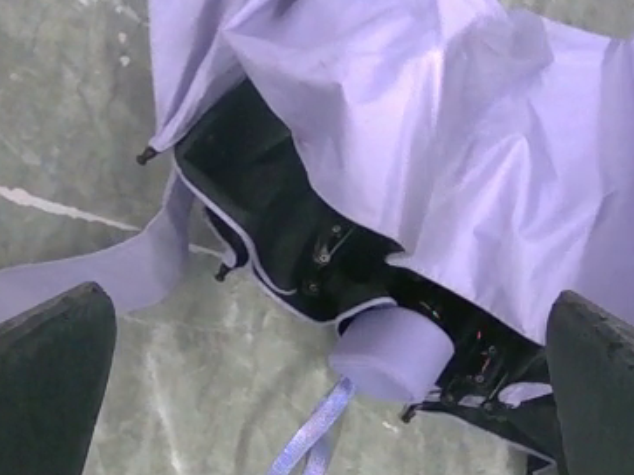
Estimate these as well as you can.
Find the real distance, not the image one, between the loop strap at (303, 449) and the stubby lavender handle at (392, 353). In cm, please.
8.1

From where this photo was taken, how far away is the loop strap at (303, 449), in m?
0.309

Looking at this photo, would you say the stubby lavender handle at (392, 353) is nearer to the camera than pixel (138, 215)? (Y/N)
Y

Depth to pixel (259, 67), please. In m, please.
0.216

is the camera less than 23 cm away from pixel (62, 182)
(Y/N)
N

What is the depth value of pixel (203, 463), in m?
0.308

